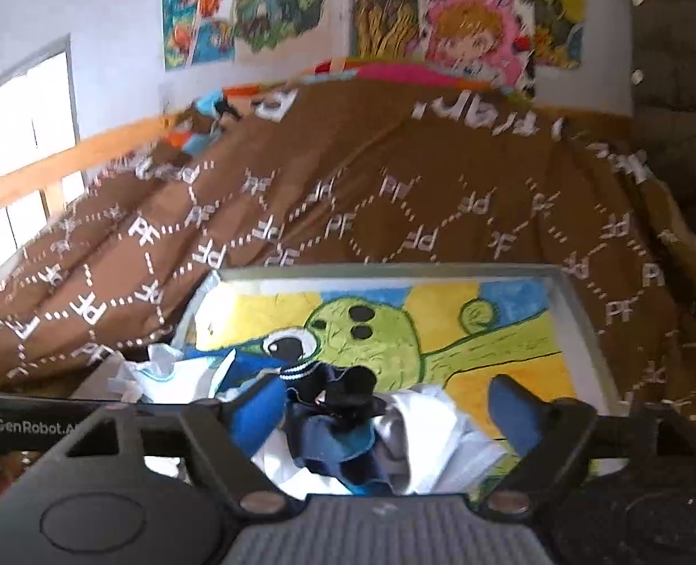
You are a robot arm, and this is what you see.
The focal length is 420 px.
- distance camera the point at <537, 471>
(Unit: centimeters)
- Close to 6.1 cm.
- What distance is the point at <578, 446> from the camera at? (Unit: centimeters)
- The camera is 6.6 cm from the point at <578, 446>.
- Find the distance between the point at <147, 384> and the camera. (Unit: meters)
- Close to 0.252 m.
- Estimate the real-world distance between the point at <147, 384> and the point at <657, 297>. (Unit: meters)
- roughly 0.454 m
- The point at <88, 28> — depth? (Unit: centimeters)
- Somewhere near 102.8 cm.
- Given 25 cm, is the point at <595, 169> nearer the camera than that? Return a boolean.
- false
